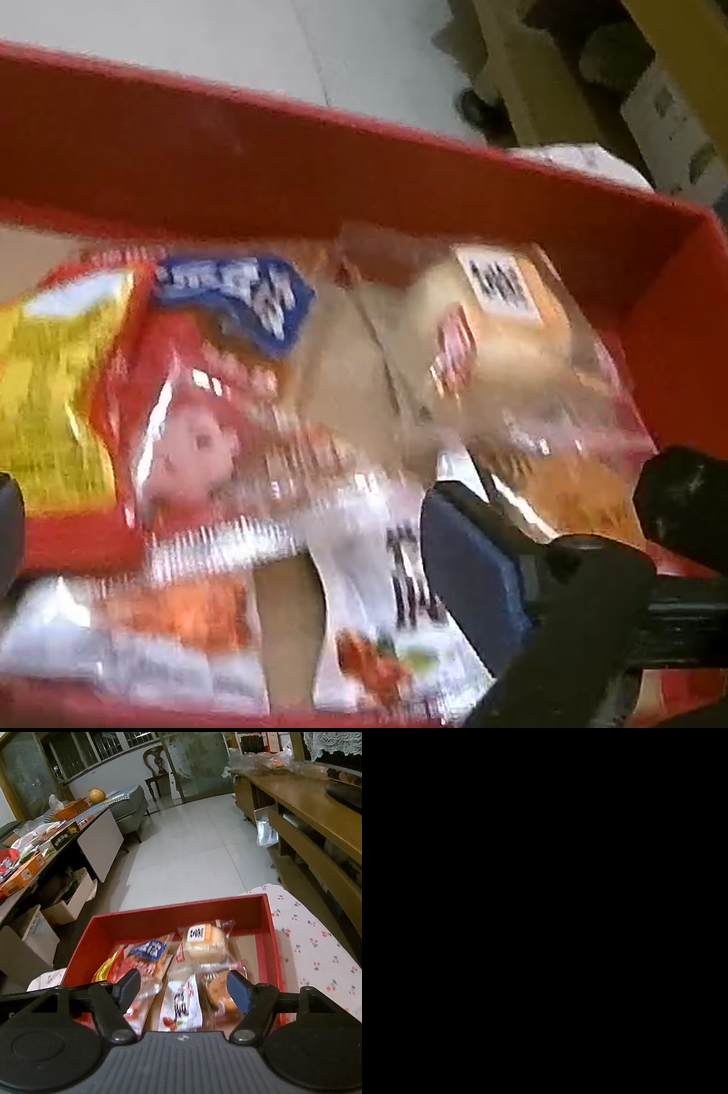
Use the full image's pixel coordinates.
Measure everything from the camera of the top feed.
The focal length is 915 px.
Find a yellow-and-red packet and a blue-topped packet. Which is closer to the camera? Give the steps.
Yellow-and-red packet: at (17, 410), depth ~ 22.0 cm
Blue-topped packet: at (236, 294), depth ~ 27.0 cm
Depths: 22.0 < 27.0
Closer to the camera: yellow-and-red packet
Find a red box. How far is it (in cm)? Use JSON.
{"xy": [182, 130], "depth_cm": 28.8}
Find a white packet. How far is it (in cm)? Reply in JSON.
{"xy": [390, 605], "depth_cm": 24.9}
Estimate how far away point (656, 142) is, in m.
0.703
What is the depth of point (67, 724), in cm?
16.6
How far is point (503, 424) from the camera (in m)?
0.269
